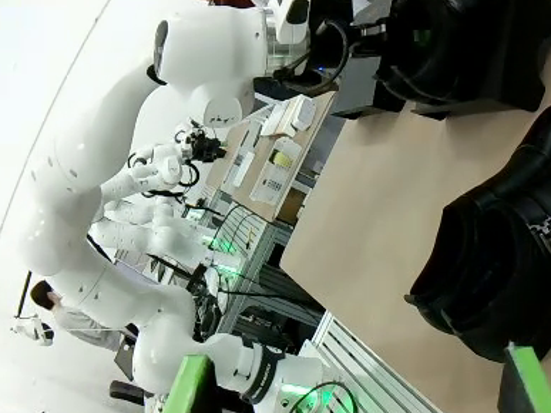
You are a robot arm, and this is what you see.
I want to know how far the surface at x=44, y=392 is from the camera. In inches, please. ~116.7 in
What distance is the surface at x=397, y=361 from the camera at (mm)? ~625 mm
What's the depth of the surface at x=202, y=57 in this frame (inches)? ~22.0 in
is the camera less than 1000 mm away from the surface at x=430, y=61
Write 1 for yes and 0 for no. 1
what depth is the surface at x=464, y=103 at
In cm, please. ~63.2 cm
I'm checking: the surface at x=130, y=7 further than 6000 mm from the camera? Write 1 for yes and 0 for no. 0
